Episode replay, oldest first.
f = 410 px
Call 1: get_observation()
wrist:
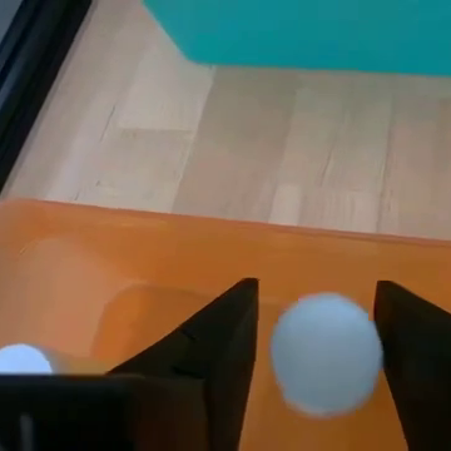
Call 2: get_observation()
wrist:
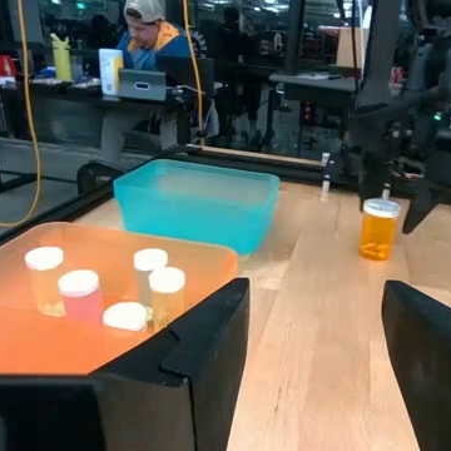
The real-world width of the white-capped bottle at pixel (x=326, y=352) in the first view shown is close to 2.5 cm.
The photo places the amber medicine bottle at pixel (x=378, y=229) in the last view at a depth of 48.4 cm.
